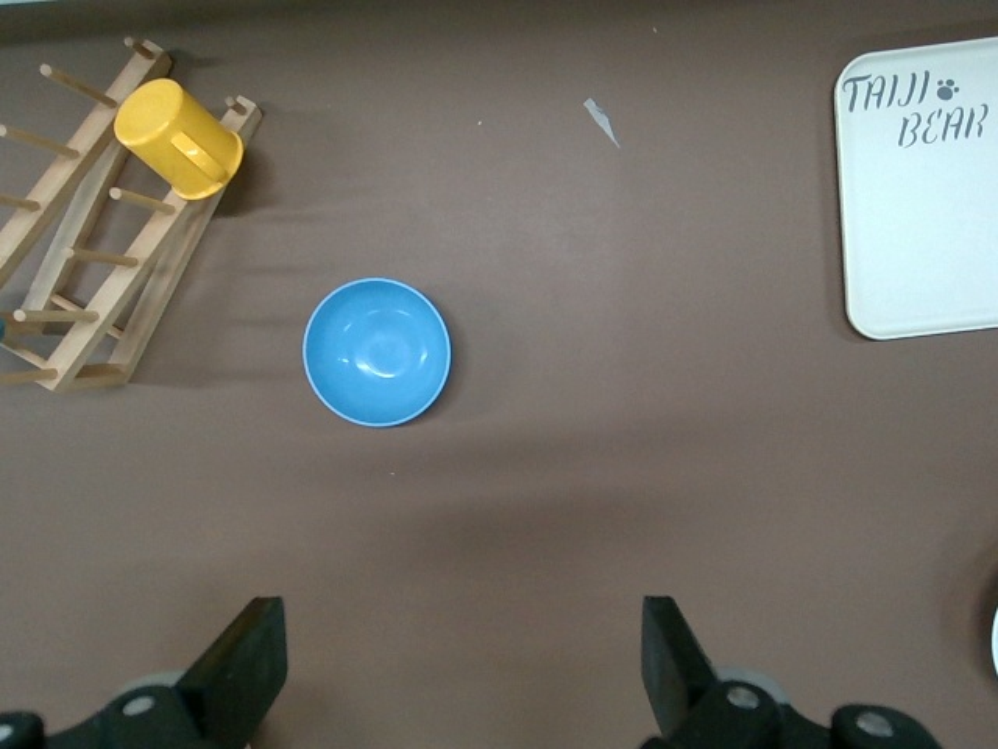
(1) find the forward offset of the blue bowl at (376, 350) from the fingertips along the tool axis
Use metres. Use a full sentence.
Solution: The remaining forward travel before the fingers are even with the blue bowl at (376, 350) is 0.428 m.
(2) Tell me whether the blue bowl at (376, 350) is above or below the gripper axis in the wrist view, and how far. Use metres. Use a full sentence.
Solution: Looking through the wrist camera, the vertical separation between the gripper's forward line and the blue bowl at (376, 350) is 0.055 m up.
(3) State whether the blue bowl at (376, 350) appears left or right of the gripper. Use a full sentence.
Solution: For alignment with the blue bowl at (376, 350), the direction of travel is left.
